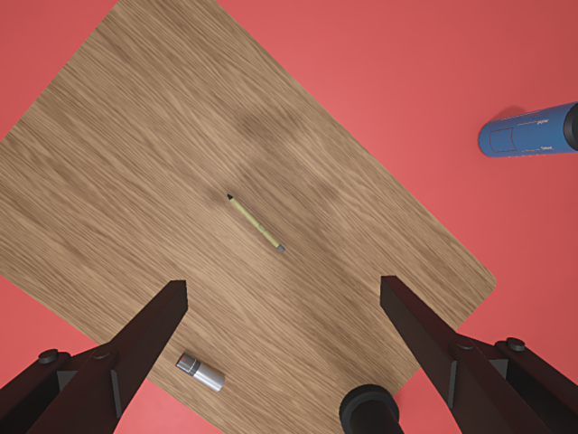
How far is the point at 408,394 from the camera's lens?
1.612 ft

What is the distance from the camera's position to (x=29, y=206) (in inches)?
15.86

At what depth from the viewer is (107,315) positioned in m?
0.43

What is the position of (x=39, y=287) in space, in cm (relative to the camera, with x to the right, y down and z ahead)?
(-33.3, 9.3, 41.8)

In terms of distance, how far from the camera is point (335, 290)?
0.46 m

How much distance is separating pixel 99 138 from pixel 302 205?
0.28 meters

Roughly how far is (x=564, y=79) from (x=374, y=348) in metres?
0.47

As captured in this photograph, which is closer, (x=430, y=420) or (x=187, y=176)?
(x=187, y=176)

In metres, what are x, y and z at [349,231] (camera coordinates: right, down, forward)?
(0.085, 0.021, 0.446)

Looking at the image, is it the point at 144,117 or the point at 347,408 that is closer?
the point at 144,117

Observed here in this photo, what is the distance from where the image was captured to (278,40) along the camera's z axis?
0.40m

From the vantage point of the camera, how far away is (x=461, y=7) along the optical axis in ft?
1.37

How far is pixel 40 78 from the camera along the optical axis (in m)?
0.38

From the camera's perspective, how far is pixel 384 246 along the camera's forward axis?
0.45m

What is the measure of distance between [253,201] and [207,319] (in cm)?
18.1

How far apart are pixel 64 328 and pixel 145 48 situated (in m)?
0.39
